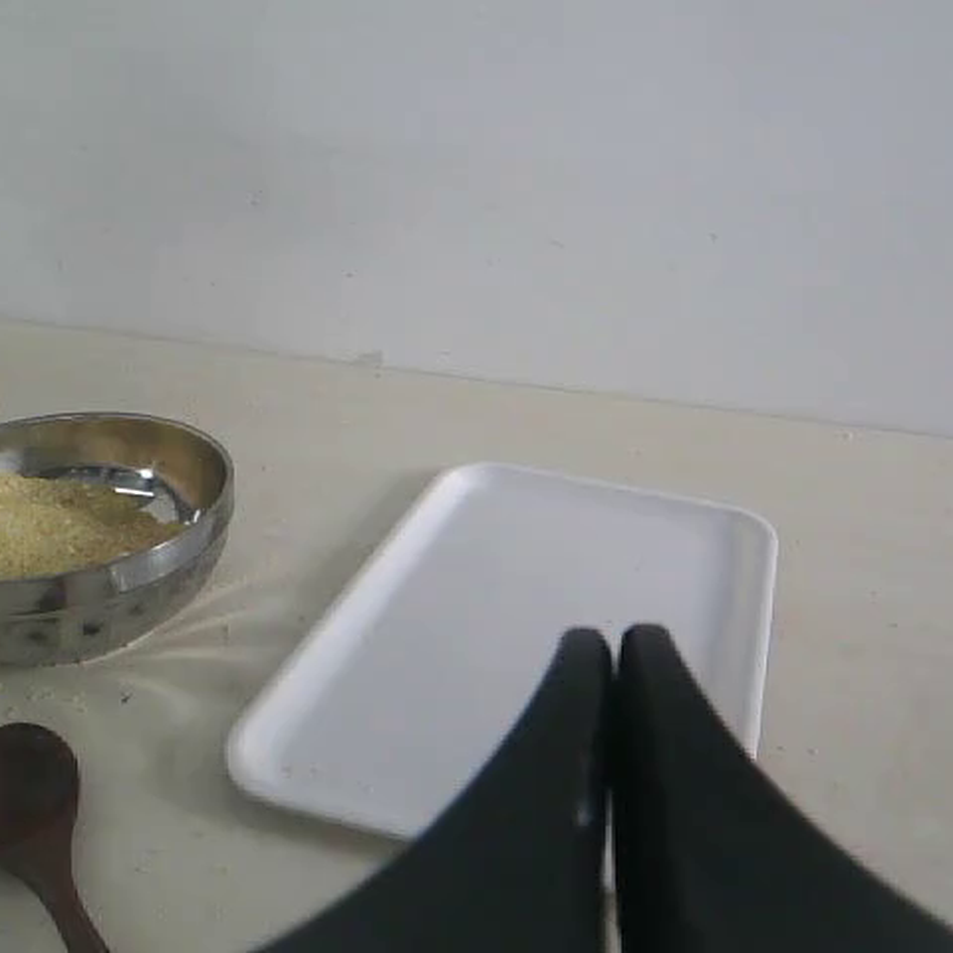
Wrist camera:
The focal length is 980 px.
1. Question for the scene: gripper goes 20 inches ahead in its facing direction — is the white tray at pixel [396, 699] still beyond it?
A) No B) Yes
A)
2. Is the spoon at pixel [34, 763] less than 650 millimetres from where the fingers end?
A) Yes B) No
A)
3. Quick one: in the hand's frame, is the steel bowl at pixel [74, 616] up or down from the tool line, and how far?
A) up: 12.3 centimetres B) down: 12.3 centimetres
B)
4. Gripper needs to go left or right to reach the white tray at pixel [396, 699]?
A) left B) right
A)
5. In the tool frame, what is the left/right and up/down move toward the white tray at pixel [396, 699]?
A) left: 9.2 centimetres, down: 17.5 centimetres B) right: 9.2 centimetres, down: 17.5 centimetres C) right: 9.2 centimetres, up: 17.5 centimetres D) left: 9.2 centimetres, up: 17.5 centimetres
A)
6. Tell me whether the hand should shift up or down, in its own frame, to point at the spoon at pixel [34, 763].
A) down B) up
A)
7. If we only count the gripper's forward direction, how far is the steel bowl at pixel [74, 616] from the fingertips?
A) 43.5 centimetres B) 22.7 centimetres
B)
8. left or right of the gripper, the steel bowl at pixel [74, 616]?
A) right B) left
B)
